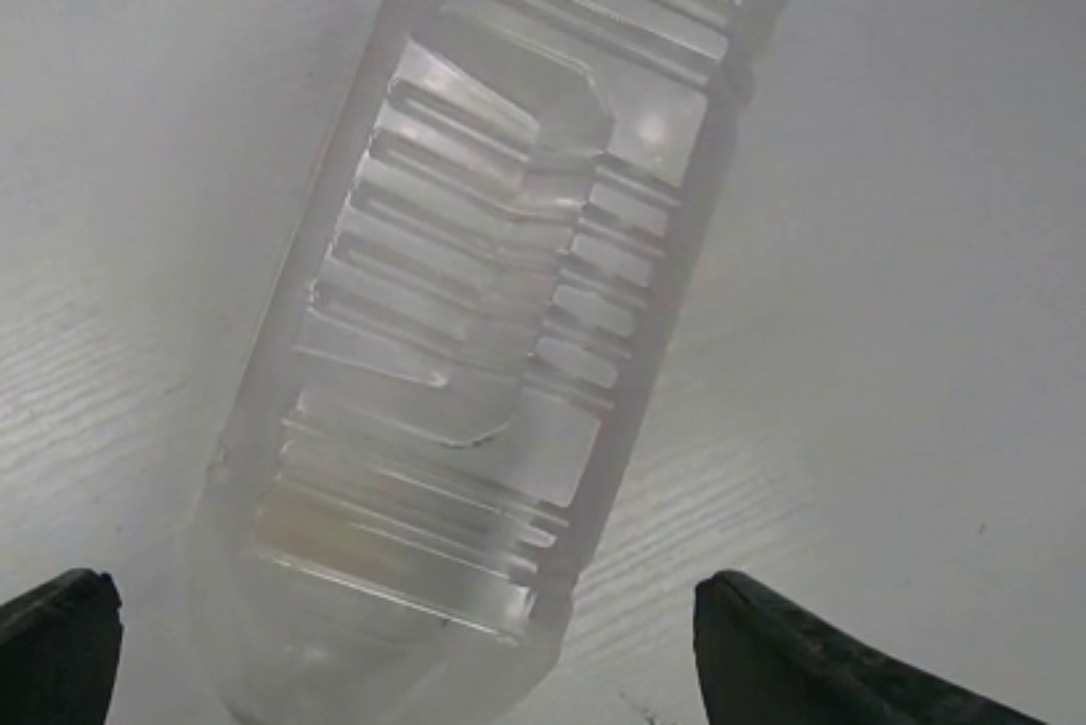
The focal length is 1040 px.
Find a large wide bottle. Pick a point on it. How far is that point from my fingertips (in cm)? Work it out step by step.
Where the fingertips would meet: pixel (407, 590), depth ≈ 14.9 cm
Large wide bottle: pixel (460, 341), depth ≈ 20.0 cm
Ahead = object depth - fingertip depth = 20.0 - 14.9 = 5.1 cm
Right of the fingertips ≈ 0.8 cm
Down from the fingertips ≈ -4.2 cm
Distance = √(ahead² + right² + down²) = √(5.1² + 0.8² + (-4.2)²) = 6.7 cm
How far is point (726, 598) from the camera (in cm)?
13.8
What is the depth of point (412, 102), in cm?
20.0
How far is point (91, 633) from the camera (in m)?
0.140
